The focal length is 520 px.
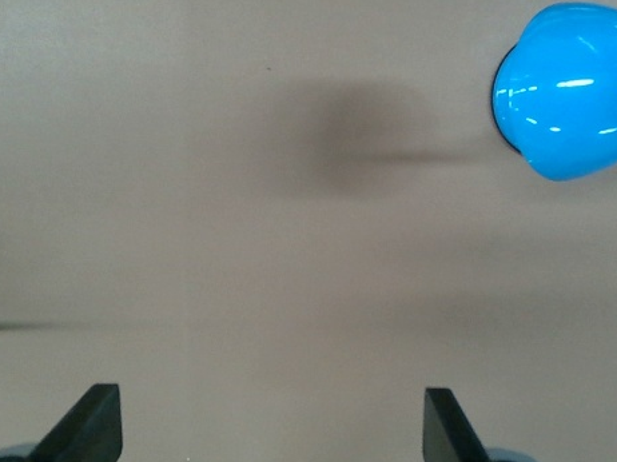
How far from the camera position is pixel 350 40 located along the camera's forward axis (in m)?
0.531

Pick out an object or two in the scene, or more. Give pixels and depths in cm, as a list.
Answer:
- blue lamp (588, 88): 29.7 cm

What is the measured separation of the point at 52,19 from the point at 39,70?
0.174 ft

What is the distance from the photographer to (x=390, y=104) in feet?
1.797

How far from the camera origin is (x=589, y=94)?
0.297m

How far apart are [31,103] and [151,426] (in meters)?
0.387

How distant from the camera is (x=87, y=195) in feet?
1.814

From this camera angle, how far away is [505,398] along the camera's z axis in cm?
63.1

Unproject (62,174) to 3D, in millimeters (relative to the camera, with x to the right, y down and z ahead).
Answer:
(-262, -61, 547)

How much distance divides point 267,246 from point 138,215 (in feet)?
0.473

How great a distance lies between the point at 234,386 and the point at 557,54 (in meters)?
0.481

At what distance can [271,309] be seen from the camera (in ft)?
1.940

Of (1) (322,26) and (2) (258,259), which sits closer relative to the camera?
(1) (322,26)

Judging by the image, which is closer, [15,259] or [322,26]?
[322,26]

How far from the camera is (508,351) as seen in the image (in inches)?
24.30

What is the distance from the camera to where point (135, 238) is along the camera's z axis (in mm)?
566

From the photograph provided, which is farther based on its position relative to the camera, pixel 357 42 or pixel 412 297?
pixel 412 297

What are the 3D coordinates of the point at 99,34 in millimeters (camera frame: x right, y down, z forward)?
(-213, -201, 518)
